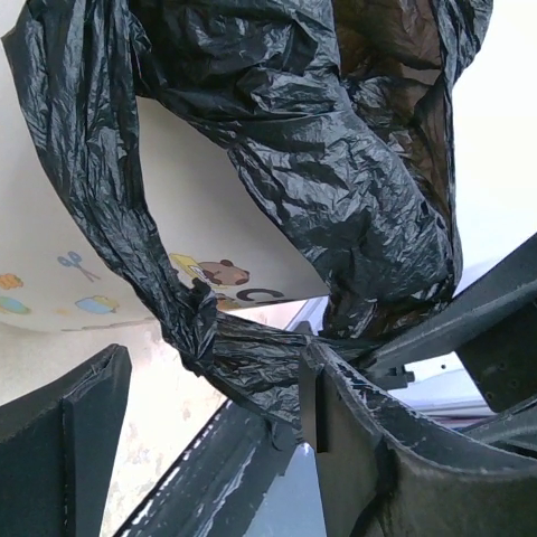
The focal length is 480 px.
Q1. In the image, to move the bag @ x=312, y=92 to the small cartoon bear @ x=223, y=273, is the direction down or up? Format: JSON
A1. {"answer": "down"}

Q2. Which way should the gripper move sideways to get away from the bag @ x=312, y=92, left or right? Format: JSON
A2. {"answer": "left"}

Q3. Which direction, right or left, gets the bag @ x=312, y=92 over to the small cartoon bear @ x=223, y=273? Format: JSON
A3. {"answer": "left"}

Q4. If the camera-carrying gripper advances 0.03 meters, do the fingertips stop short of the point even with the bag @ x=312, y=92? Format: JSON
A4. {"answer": true}

